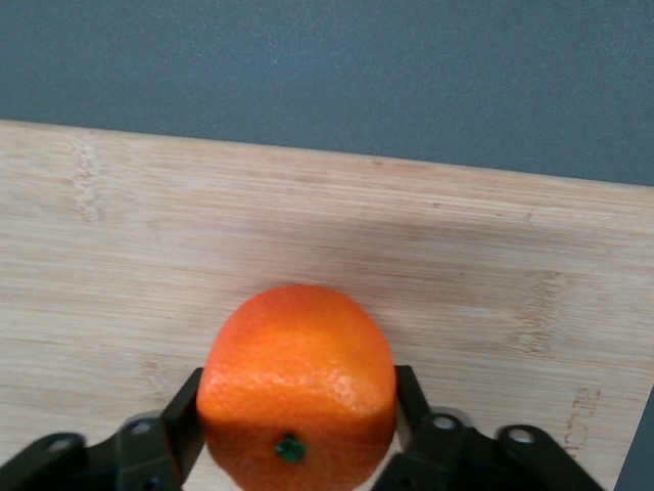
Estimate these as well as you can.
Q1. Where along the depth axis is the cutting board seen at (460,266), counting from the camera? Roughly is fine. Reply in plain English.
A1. Looks like 16 cm.

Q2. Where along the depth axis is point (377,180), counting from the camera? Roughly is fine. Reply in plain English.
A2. Looks like 15 cm.

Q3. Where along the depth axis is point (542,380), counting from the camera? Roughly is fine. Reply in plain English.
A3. Looks like 17 cm.

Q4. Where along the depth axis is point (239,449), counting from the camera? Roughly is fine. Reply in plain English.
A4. Looks like 12 cm.

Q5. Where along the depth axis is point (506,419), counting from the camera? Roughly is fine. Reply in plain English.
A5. Looks like 17 cm.

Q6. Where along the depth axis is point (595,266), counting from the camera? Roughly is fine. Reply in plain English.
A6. Looks like 15 cm.

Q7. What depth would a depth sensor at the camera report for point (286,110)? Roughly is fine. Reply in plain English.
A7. It's roughly 15 cm from the lens.

